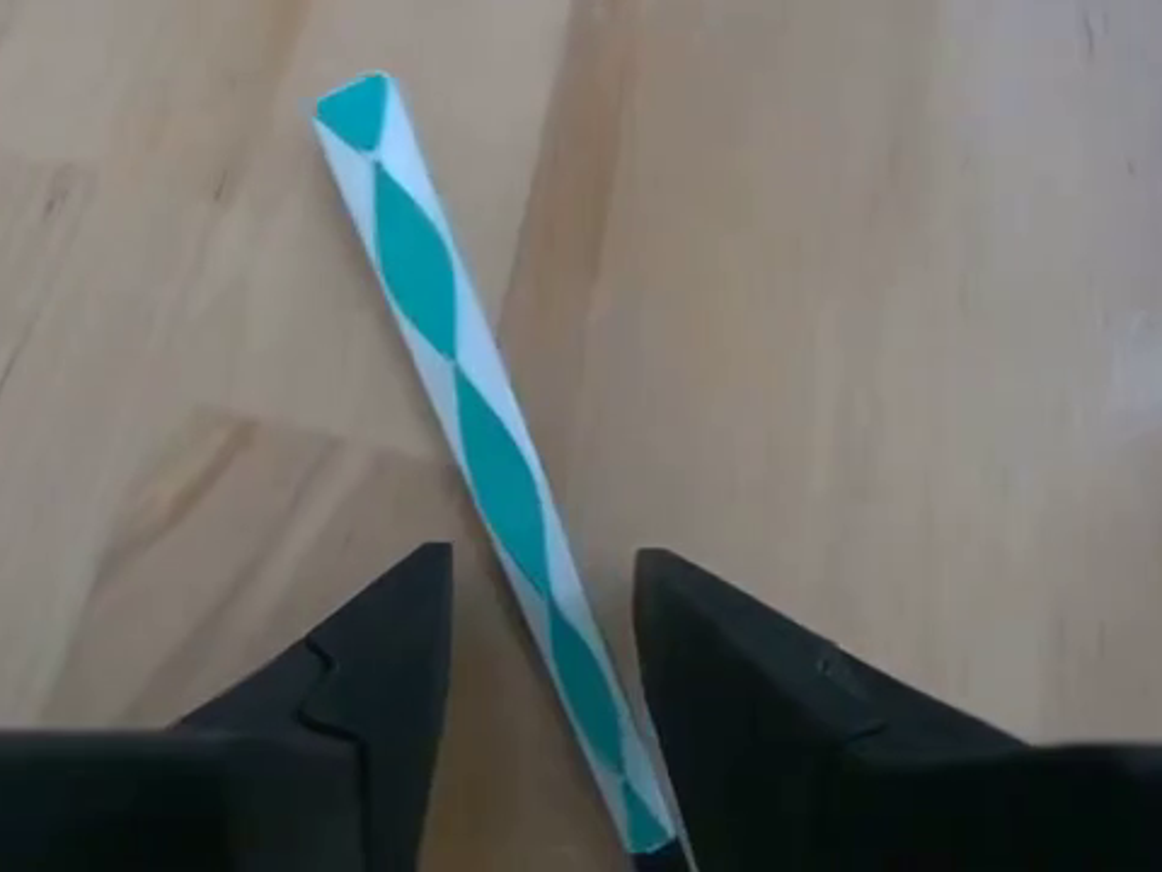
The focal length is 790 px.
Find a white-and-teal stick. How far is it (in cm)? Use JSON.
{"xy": [475, 437], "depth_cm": 11.4}
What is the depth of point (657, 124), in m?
0.139
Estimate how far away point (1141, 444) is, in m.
0.132
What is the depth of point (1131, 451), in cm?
13.1
